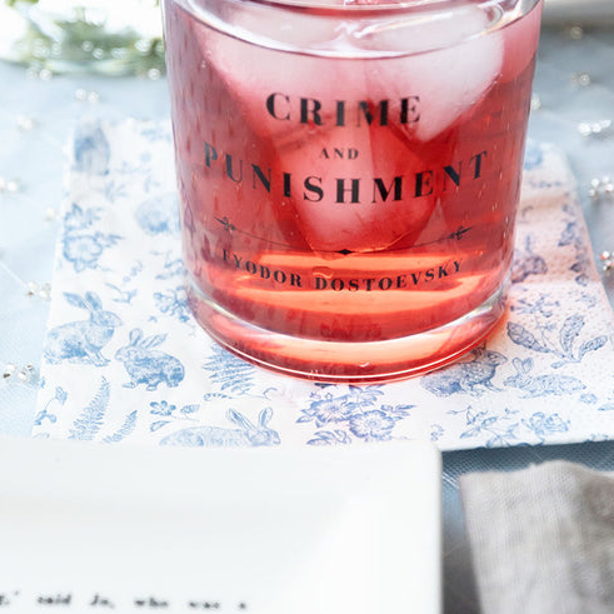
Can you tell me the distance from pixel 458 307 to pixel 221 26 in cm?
12

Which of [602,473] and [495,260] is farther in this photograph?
[495,260]

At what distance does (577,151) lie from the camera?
558 mm

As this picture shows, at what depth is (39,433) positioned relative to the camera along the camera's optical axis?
0.42 metres

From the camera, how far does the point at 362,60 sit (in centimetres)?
37

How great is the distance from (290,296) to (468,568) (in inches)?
4.1

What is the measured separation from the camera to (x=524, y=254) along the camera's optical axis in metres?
0.50

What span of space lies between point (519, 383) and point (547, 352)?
2 cm

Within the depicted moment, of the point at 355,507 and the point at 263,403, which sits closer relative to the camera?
the point at 355,507

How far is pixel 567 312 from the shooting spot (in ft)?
1.54

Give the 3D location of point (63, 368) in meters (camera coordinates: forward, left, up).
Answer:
(0.44, 0.08, -0.02)

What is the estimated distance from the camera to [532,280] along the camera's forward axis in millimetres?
484

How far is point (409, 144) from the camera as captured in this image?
15.3 inches

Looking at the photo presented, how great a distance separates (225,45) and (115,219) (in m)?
0.14

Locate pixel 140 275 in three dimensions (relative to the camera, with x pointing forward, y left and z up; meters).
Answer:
(0.48, 0.06, 0.01)

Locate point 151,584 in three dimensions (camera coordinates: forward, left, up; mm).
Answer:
(343, 39, -69)

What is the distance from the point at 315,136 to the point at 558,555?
132mm

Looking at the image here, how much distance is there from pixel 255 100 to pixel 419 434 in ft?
0.37

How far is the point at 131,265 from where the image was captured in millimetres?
489

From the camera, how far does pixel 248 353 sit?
446 millimetres
